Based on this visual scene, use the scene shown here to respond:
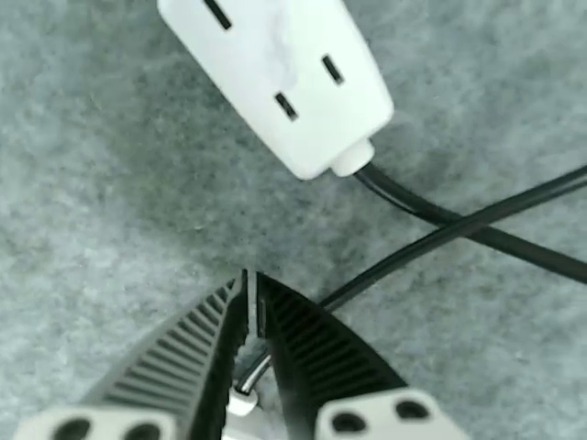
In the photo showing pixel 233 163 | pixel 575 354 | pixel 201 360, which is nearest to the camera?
pixel 201 360

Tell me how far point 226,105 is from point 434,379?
117 millimetres

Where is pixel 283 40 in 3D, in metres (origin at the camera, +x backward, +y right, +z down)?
(-0.084, -0.002, -0.035)

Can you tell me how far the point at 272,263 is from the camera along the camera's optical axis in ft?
0.412

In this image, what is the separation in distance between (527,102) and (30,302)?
0.156m

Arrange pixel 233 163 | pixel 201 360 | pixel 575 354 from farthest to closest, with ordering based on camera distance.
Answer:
pixel 575 354, pixel 233 163, pixel 201 360

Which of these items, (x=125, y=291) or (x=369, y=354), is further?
(x=125, y=291)

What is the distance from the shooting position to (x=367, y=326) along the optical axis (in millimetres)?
137

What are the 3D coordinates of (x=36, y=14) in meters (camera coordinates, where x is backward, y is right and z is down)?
(-0.094, -0.059, -0.046)

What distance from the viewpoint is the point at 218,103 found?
10.3 centimetres

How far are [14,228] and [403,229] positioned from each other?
11.3 centimetres

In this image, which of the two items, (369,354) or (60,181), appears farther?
(60,181)

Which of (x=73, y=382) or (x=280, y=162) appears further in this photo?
(x=73, y=382)

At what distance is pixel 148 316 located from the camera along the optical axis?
5.30 inches

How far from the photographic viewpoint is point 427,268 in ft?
0.414

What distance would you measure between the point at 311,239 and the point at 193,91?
2.04 inches

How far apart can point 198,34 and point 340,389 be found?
0.076m

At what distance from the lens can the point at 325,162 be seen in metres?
0.097

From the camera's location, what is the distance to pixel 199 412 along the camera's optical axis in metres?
0.076

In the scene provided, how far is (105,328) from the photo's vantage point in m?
0.137

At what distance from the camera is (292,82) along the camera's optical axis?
88mm

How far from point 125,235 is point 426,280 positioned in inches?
3.59

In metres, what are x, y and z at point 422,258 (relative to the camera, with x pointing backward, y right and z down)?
(-0.125, 0.039, 0.013)
